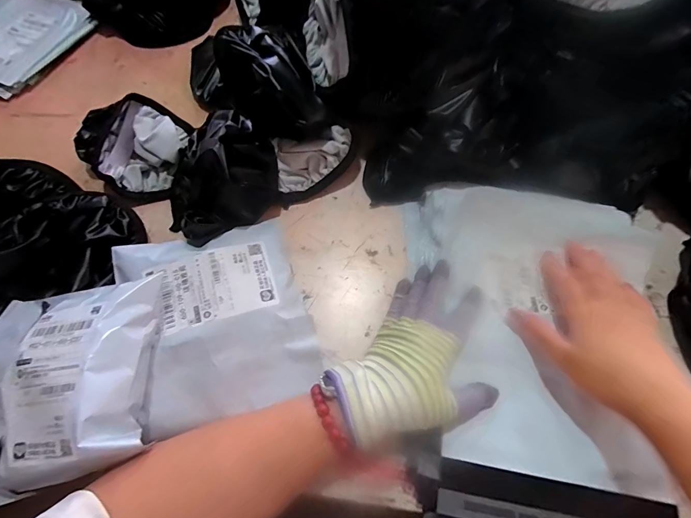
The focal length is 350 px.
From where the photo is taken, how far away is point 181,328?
0.346 meters

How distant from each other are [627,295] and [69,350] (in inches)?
20.43

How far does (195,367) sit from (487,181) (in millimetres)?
376

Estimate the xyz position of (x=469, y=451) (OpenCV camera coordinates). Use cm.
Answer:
(11.3, 17.6, 31.9)

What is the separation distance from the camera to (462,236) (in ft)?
1.290

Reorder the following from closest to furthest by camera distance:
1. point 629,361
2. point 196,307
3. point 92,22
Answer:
point 629,361
point 196,307
point 92,22

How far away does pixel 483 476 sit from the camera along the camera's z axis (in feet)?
1.028

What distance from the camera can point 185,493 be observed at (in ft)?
0.880

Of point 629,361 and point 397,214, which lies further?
point 397,214

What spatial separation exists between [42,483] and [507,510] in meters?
0.401

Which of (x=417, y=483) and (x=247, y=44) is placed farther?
(x=247, y=44)

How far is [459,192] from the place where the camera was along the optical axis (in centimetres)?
39.9

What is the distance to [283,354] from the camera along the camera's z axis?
36.1 centimetres

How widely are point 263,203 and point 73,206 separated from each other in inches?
8.35

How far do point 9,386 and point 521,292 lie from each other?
486 mm

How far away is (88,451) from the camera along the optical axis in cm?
27.3

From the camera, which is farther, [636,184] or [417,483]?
[636,184]

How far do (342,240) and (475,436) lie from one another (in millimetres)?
249

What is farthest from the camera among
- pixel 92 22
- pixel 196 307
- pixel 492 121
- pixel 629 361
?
pixel 92 22

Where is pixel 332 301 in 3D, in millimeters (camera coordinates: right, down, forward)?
(-15, 49, 401)

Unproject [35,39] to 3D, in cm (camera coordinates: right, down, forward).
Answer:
(-52.1, -37.0, 59.7)

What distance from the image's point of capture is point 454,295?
1.232ft

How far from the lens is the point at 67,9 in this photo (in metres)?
0.616
